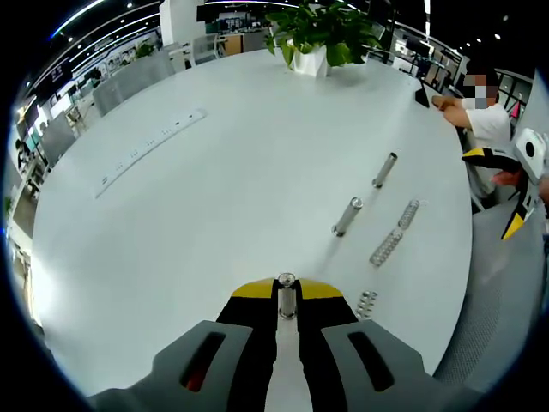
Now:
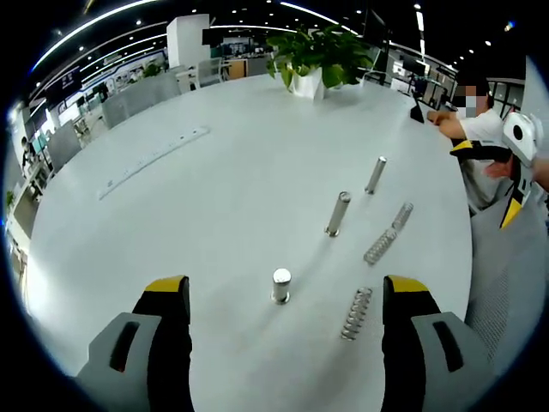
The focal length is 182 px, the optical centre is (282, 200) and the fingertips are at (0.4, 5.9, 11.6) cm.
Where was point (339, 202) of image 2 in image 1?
[350, 207]
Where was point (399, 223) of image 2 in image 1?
[405, 222]
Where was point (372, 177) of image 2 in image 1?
[381, 171]
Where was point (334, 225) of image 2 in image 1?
[343, 226]
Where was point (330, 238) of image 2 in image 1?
[337, 237]
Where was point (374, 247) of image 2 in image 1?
[380, 249]
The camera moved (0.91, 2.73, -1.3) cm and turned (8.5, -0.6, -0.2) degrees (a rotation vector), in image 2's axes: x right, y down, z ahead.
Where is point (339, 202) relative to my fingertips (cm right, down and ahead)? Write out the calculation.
Match in image 1: (350, 207)
Lens distortion: small
Corrected for the turn = (350, 207) rotated by (-8.5, 0.6, 0.2) degrees = (353, 235)
Shift in y = 235 - 202 = 33 px
Pixels from centre = 235 - 200 = 35 px
Depth = (focal length * move down - pixels from centre * move ahead) / shift = (182 * 2.73 - 35 * (-1.3)) / 33 = (496.86 - (-45.5)) / 33 = 542.36 / 33 = 16.4 cm
Right of the camera ≈ 5.3 cm
Down from the camera ≈ 0.2 cm
From the fingertips = (right, down, depth) - fingertips = (5.3, 0.2, 16.4) - (0.4, 5.9, 11.6) = (4.9, -5.7, 4.8) cm
Is that point where the fingertips would close? no
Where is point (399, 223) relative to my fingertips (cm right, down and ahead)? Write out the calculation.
Match in image 1: (405, 222)
Lens distortion: significant, but it mostly cancels in the depth
Corrected for the turn = (405, 222) rotated by (-8.5, 0.6, 0.2) degrees = (411, 251)
Shift in y = 251 - 223 = 28 px
Pixels from centre = 251 - 200 = 51 px
Depth = (focal length * move down - pixels from centre * move ahead) / shift = (182 * 2.73 - 51 * (-1.3)) / 28 = (496.86 - (-66.3)) / 28 = 563.16 / 28 = 20.1 cm
Right of the camera ≈ 15.2 cm
Down from the camera ≈ 3.1 cm
From the fingertips = (right, down, depth) - fingertips = (15.2, 3.1, 20.1) - (0.4, 5.9, 11.6) = (14.8, -2.8, 8.5) cm
Is that point where the fingertips would close? no
